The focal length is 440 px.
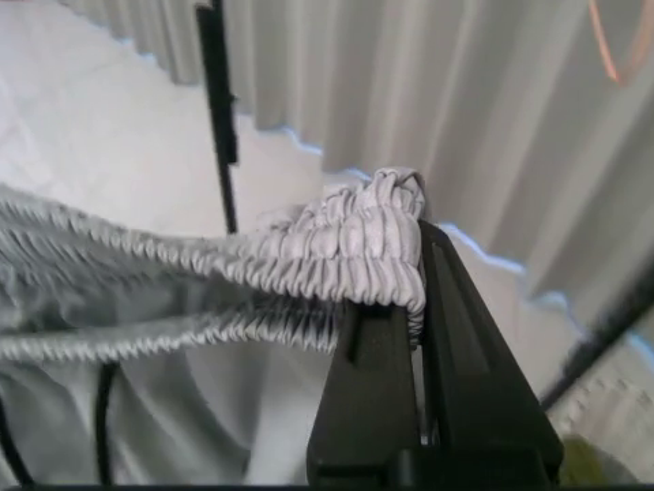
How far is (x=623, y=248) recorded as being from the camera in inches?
40.64

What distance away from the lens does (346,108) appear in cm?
147.1

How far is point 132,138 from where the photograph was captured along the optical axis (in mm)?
1717

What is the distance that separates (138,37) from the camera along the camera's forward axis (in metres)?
2.100

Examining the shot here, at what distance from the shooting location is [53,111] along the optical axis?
5.918 ft

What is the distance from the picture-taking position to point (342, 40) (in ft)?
4.348

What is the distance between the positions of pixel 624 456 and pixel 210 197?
132.0cm

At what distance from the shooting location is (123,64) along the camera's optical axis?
210.0cm

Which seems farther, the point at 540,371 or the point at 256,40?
the point at 256,40

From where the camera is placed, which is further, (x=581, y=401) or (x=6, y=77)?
(x=6, y=77)

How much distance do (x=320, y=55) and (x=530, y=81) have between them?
0.702m

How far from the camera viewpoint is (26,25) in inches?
89.67

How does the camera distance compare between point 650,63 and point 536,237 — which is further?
point 536,237

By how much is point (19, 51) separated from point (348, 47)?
5.385 feet

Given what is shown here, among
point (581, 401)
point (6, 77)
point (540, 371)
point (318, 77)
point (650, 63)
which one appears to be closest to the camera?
point (581, 401)

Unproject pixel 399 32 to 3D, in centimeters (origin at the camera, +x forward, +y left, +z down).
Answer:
(122.6, -20.7, -60.3)

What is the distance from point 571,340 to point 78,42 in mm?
2467

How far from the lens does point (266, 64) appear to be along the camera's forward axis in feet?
5.384

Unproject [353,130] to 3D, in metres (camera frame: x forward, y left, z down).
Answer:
(1.527, -0.095, -0.400)

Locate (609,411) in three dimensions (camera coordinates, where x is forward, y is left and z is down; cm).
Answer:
(63.5, -43.5, 25.5)

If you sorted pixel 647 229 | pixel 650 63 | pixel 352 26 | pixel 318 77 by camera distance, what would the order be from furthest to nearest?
pixel 318 77
pixel 352 26
pixel 647 229
pixel 650 63

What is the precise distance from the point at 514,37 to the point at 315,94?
2.423 feet

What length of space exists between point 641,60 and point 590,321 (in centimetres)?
68.7
